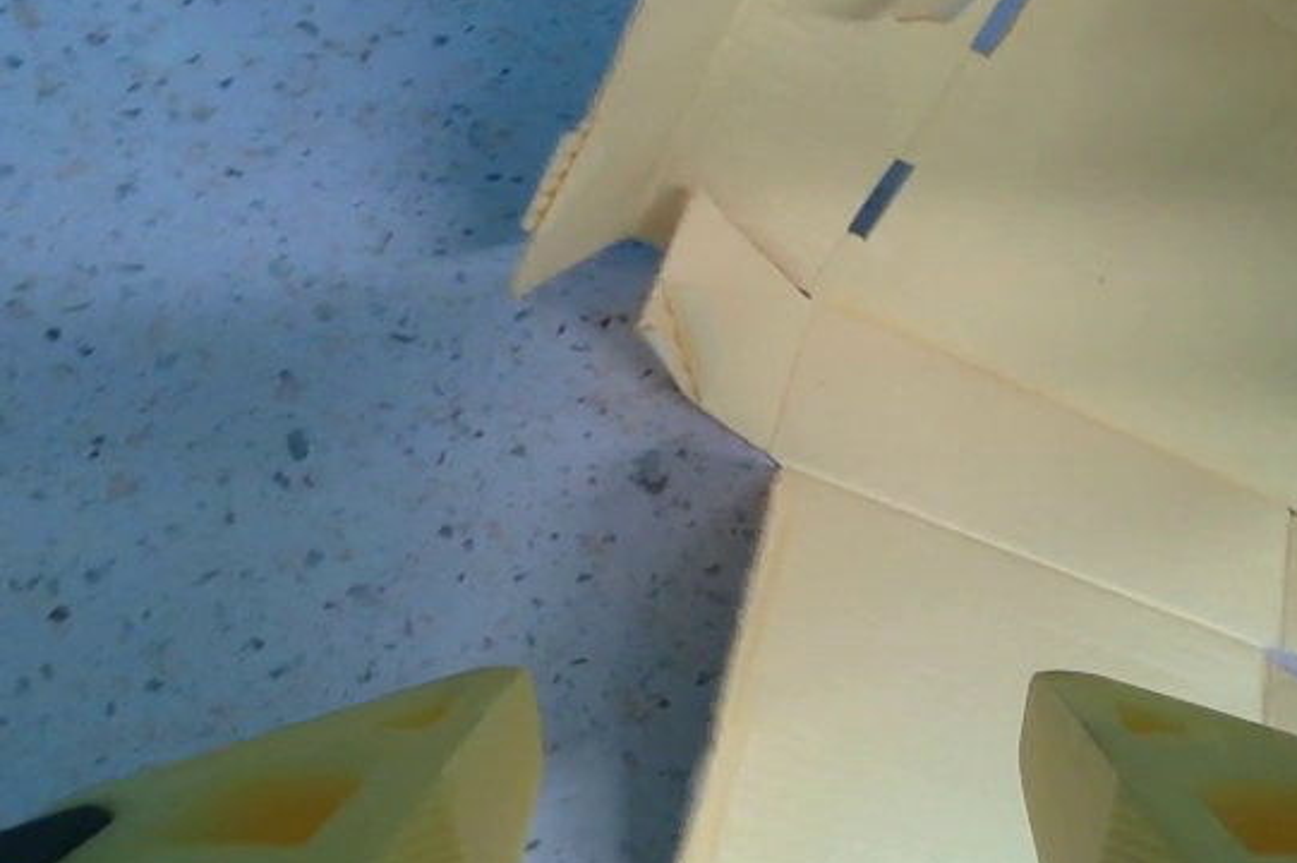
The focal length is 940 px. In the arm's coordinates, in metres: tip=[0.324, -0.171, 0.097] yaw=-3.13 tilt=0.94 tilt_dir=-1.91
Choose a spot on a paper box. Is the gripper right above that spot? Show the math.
Paper box: pixel (1056, 257)
Going straight down, the gripper lands at: (577, 731)
Offset right in the picture ≈ 0.083 m
Offset up in the picture ≈ 0.093 m
Picture right, in the arm's axes = (cos(yaw), sin(yaw)) = (cos(-3.13), sin(-3.13)) = (-1.000, -0.012)
Picture up, in the arm's axes = (-sin(yaw), cos(yaw)) = (0.012, -1.000)
Move = offset right * picture right + offset up * picture up = 0.083 * (-1.000, -0.012) + 0.093 * (0.012, -1.000) = (-0.082, -0.094) m
Goal = tip + move = (0.324, -0.171) + (-0.082, -0.094) = (0.242, -0.265) m
Length of the move = sqrt((-0.082)^2 + (-0.094)^2) = 0.125 m
Lined up (within 0.02 m)? 0.125 >= 0.02, so no
